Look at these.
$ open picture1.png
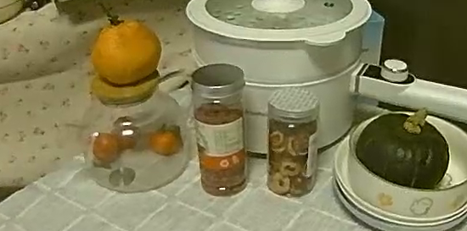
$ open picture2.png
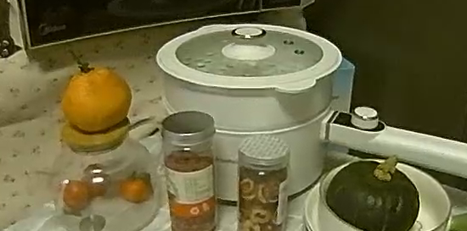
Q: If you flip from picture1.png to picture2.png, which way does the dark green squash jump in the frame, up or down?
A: down
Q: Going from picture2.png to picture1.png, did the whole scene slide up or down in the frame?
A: up
